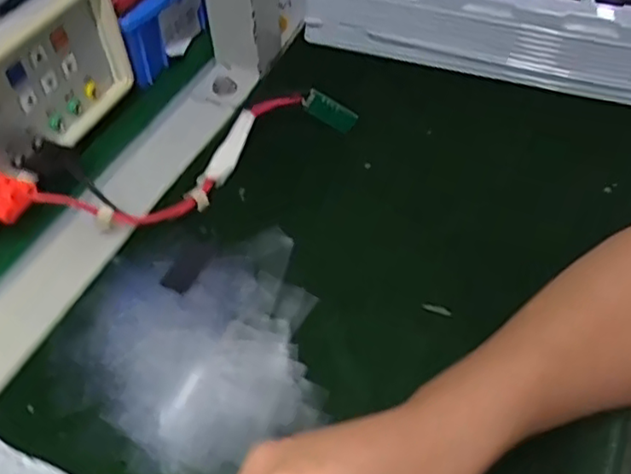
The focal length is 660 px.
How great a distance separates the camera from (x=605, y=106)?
453 mm

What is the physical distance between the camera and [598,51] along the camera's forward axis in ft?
1.394

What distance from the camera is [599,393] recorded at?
29.3cm

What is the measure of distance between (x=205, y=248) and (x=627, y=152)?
30.9 centimetres

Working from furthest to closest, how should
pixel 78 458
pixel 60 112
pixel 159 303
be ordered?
pixel 60 112 → pixel 159 303 → pixel 78 458

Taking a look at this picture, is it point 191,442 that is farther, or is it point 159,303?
point 159,303

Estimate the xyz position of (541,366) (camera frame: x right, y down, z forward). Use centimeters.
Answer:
(9.2, 5.3, 27.1)

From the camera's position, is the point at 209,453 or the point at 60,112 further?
the point at 60,112

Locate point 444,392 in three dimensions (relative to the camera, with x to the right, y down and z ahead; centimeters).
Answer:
(5.3, 6.4, 27.1)

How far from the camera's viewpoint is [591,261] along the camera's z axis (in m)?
0.325

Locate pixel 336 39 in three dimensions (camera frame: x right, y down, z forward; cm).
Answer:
(1.6, -14.8, 49.8)

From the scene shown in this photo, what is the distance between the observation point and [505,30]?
1.470 feet

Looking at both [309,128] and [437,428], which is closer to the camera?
[437,428]

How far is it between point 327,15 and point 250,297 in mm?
232

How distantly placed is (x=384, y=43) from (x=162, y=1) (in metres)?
0.164

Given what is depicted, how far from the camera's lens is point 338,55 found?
51.0 cm

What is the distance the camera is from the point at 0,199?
38.0cm

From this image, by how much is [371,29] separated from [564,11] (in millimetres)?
133

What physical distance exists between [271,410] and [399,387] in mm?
69

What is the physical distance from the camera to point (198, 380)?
34.1cm

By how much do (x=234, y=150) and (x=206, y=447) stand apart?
192 mm

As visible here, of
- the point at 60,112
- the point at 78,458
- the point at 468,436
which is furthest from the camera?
the point at 60,112

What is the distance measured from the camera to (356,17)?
474 mm
